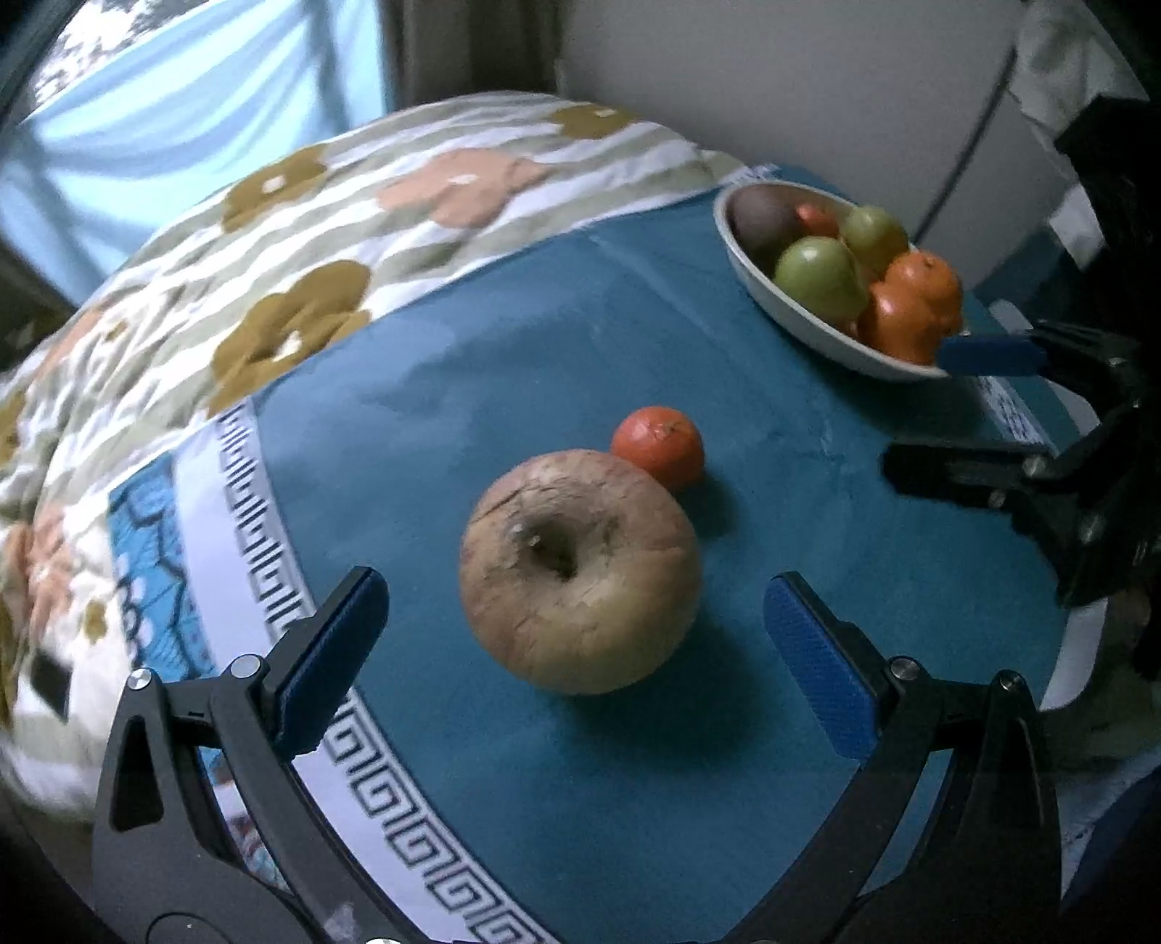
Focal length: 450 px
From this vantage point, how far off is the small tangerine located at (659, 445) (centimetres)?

16.3

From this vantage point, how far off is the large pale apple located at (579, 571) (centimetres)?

11.0

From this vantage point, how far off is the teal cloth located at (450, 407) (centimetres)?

20.2

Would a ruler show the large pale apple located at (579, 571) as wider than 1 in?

Yes

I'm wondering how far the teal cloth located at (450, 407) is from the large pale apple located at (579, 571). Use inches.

4.7

